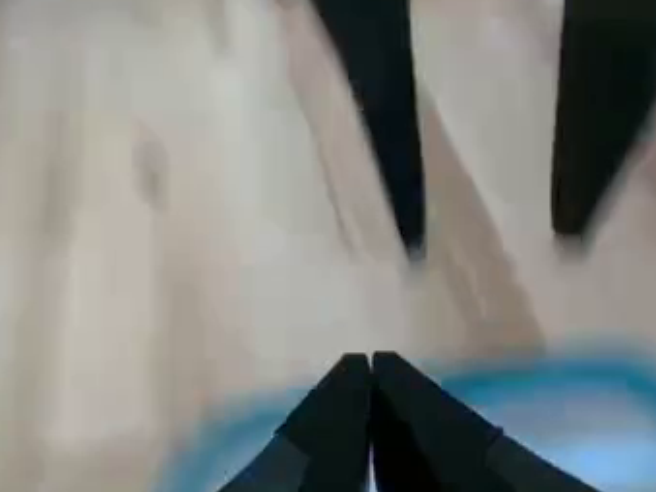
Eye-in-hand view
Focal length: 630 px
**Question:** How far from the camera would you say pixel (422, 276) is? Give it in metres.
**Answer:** Somewhere near 0.253 metres.

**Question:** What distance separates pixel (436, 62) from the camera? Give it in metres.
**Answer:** About 0.359 metres.

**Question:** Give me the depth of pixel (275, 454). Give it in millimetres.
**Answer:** Roughly 68 millimetres from the viewpoint.

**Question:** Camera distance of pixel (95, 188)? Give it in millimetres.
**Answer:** Maybe 309 millimetres.

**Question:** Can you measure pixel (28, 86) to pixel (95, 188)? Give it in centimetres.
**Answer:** My estimate is 12.2 centimetres.

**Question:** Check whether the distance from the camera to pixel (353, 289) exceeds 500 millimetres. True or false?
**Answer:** False

